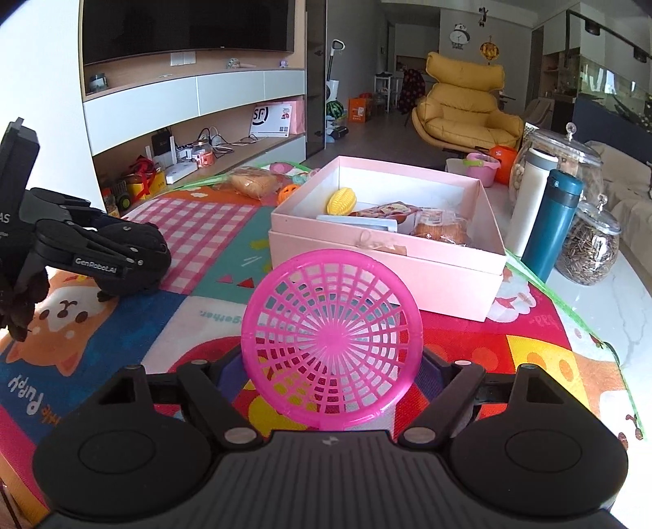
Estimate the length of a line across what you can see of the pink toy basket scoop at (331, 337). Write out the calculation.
Actual size ≈ 7.1 cm
Edge pixels: (259, 391), (404, 285)
Size in pixels = √((404 - 259)² + (391 - 285)²) = 180 px
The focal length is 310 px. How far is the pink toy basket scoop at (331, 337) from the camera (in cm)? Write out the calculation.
Depth = focal length · actual size / size in pixels = 310 · 7.1 / 180 = 12.2 cm
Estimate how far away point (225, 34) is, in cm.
115.7
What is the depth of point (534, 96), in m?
3.437
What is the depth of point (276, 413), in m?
0.177
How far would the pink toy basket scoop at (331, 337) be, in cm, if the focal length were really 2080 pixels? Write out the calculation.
Depth = focal length · actual size / size in pixels = 2080 · 7.1 / 180 = 82.0 cm
